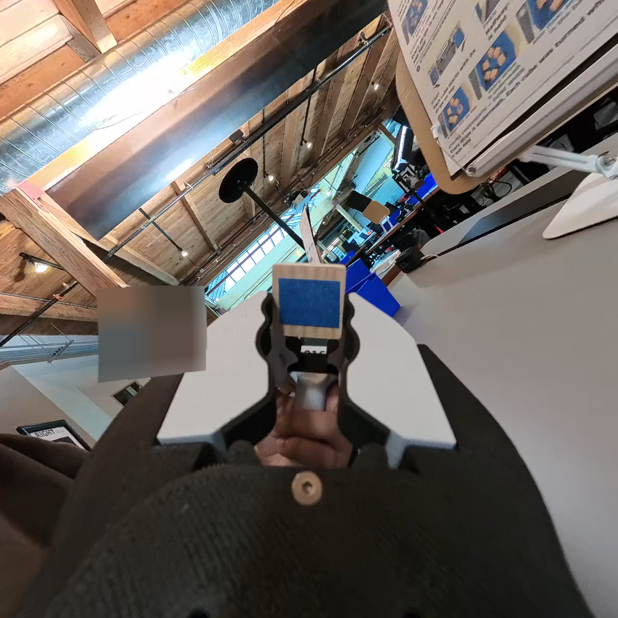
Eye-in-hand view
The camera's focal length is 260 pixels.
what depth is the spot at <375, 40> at 164 in.
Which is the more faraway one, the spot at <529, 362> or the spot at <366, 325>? The spot at <529, 362>.
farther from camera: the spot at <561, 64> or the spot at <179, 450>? The spot at <561, 64>.
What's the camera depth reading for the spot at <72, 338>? 169 in.
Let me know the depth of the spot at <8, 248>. 107 in.
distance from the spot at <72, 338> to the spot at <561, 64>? 230 in.
